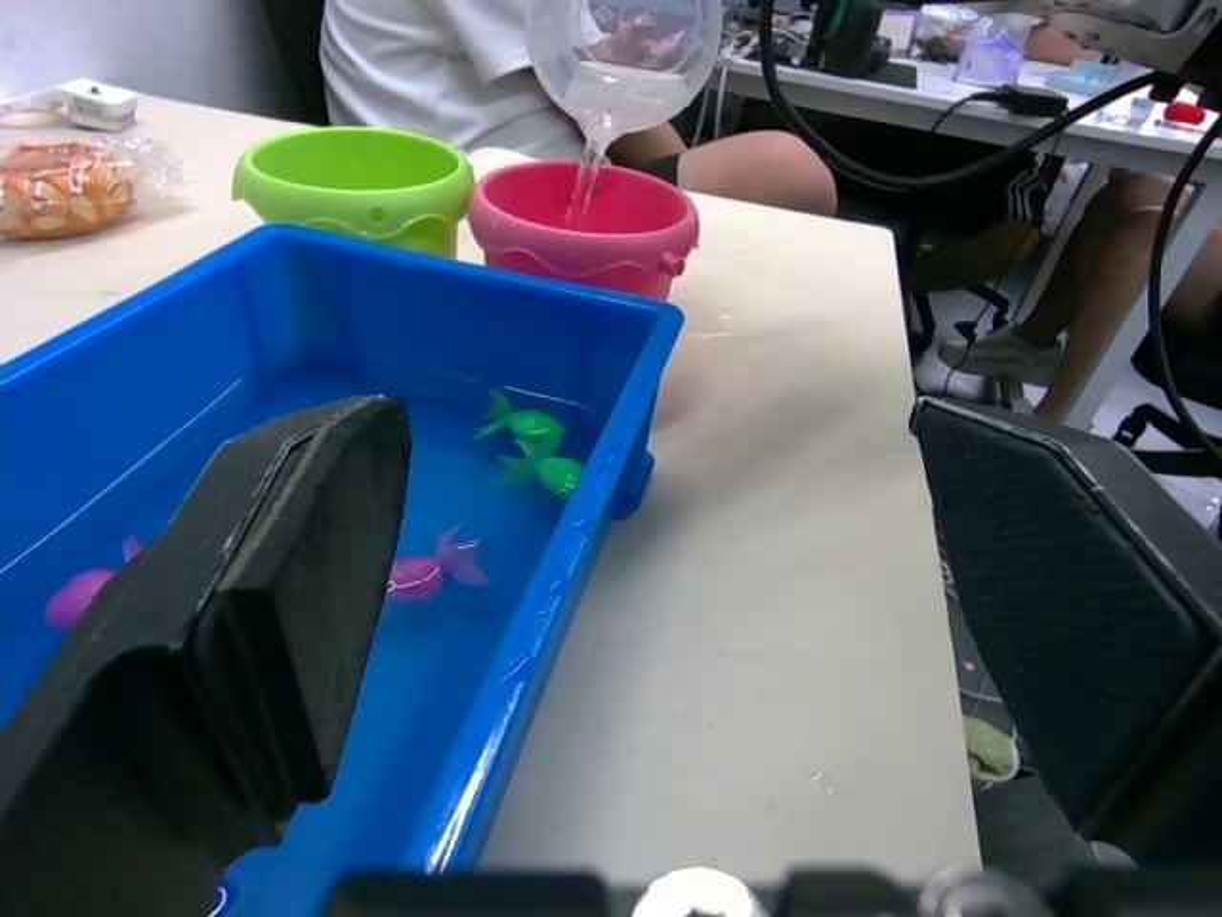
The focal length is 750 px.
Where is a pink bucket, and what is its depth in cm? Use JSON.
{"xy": [592, 256], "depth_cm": 33.5}
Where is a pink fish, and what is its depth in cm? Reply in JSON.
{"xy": [417, 577], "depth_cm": 26.0}
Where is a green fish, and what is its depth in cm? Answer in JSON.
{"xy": [527, 425], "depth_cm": 32.1}
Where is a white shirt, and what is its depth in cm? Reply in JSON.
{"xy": [440, 67], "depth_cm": 87.6}
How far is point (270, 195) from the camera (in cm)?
34.6
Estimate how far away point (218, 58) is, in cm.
92.2
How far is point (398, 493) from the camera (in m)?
0.092
